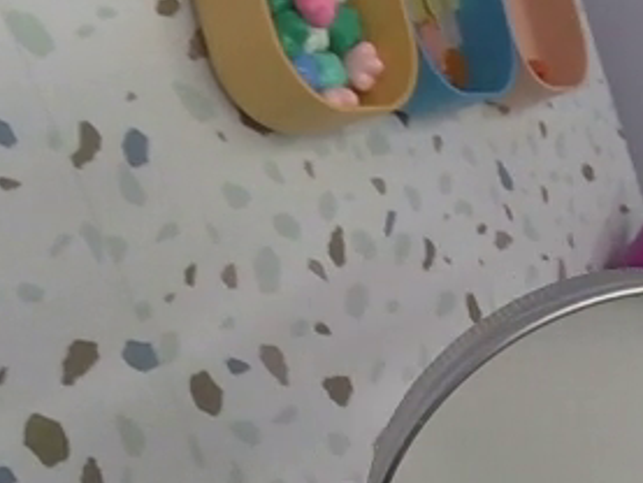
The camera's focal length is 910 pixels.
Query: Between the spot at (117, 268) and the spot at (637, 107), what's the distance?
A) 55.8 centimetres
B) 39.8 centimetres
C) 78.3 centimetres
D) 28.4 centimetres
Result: A)
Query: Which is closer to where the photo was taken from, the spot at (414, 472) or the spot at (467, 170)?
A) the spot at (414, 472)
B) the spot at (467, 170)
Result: A)
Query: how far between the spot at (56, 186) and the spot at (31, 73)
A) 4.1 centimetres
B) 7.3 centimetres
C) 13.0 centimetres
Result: A)
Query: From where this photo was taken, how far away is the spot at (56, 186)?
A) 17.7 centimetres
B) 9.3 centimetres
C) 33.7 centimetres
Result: C)
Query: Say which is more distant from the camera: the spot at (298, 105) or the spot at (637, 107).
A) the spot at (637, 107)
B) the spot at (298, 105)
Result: A)
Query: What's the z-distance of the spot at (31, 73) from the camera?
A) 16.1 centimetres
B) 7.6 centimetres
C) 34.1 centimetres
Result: C)
